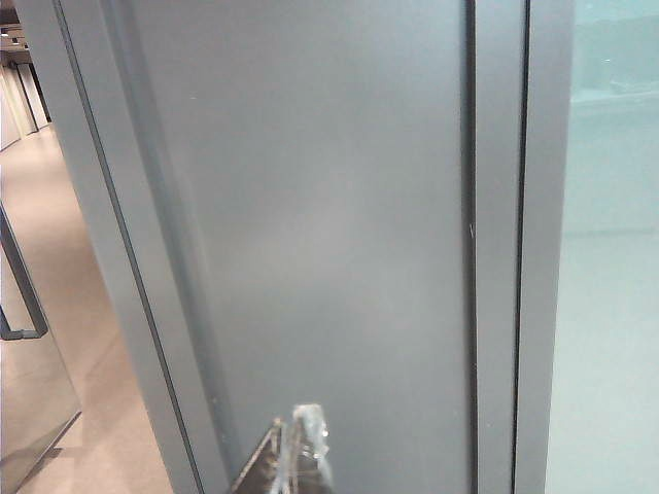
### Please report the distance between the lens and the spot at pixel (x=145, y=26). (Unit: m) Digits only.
0.264

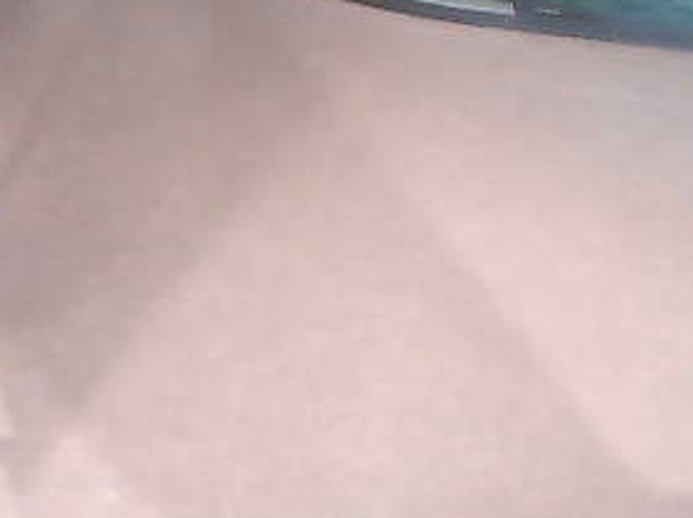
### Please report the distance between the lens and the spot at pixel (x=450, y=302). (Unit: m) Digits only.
1.656

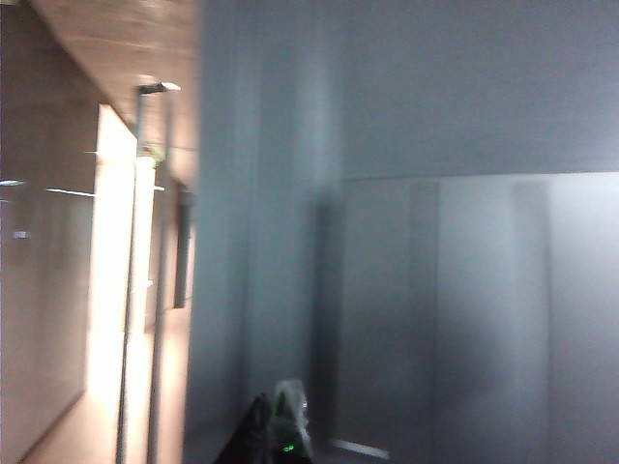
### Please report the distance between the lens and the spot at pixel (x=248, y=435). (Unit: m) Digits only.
0.080

